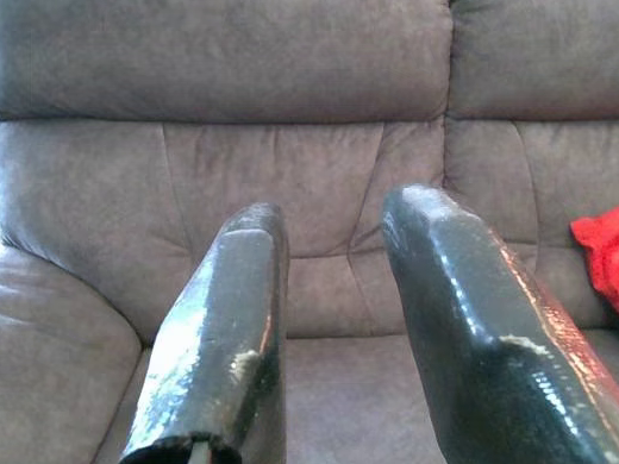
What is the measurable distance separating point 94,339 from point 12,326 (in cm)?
9.7

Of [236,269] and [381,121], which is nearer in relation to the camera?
[236,269]

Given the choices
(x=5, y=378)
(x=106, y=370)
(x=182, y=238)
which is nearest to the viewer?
(x=5, y=378)

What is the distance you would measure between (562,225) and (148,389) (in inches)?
30.41

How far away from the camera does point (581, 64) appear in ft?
2.240

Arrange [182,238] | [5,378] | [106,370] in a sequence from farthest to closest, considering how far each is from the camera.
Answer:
[182,238]
[106,370]
[5,378]

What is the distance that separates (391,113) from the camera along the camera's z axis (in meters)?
0.707

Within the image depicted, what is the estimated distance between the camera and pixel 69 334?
579mm

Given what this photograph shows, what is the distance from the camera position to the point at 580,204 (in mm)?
719

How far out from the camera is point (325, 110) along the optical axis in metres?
0.684

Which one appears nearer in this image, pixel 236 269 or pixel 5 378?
pixel 236 269

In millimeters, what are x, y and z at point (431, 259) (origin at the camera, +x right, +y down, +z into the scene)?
(18, 4, 71)

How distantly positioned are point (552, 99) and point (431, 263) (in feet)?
2.446

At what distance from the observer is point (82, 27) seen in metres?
0.614

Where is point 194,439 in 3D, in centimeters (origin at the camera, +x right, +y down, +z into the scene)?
(-1.5, 2.7, 6.1)

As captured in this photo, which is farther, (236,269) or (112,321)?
(112,321)

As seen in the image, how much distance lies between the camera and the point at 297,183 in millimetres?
685

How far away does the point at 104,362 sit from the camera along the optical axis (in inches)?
23.44

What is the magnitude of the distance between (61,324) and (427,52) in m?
0.610

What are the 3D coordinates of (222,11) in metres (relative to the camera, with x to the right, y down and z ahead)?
(-0.115, -0.290, 0.622)

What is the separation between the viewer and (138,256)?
65.6 cm

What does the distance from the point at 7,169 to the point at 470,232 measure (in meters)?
0.738

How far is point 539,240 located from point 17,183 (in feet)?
2.505
